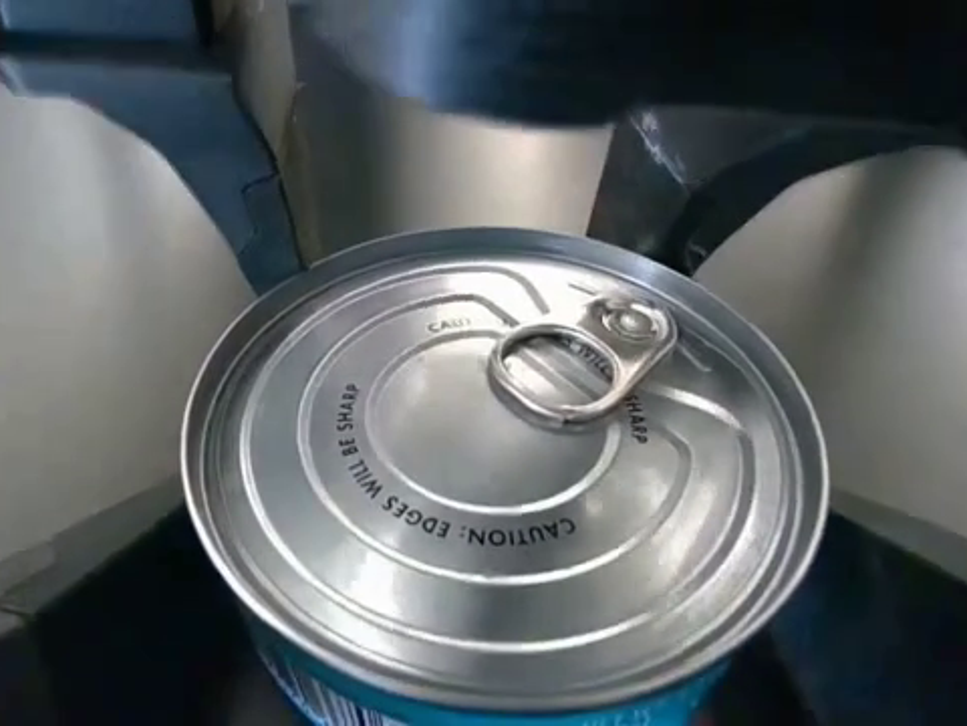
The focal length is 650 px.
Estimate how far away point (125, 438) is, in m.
0.15
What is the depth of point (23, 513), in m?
0.13
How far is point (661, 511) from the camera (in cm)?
8.5
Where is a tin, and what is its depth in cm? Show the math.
Pixel: (506, 507)
Edges: (184, 476), (826, 476)
Apparent size = 826 - 184 = 642 px
True size ~ 8.6 cm
Depth = focal length * true size / apparent size = 650 * 8.6 / 642 = 8.7 cm
